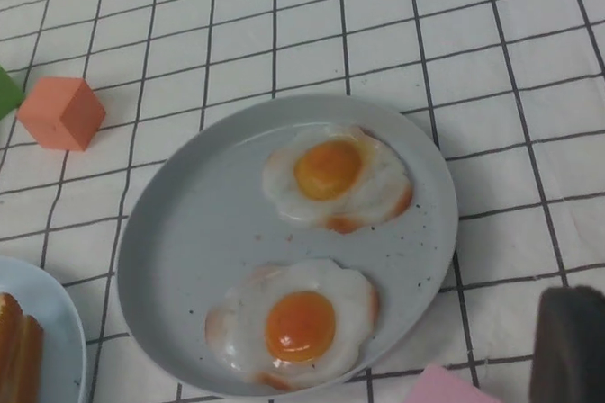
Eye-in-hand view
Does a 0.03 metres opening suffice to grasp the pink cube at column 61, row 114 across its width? No
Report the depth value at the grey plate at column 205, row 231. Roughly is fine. ~0.46 metres
